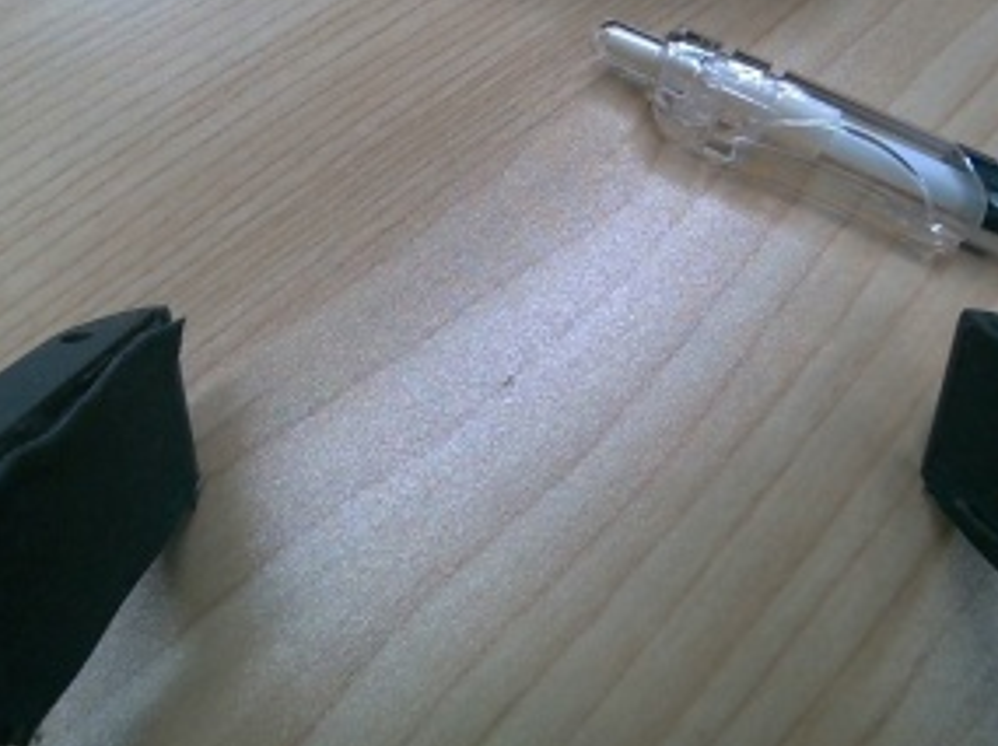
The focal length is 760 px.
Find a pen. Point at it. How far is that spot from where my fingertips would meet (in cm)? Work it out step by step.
Where the fingertips would meet: at (580, 394), depth ≈ 11.2 cm
Pen: at (751, 113), depth ≈ 11.0 cm
Ahead = object depth - fingertip depth = 11.0 - 11.2 = -0.2 cm
Right of the fingertips ≈ 2.5 cm
Down from the fingertips ≈ -4.1 cm
Distance = √(ahead² + right² + down²) = √((-0.2)² + 2.5² + (-4.1)²) = 4.8 cm
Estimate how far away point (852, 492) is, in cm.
9.5
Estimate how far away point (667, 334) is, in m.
0.10
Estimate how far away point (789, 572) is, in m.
0.09
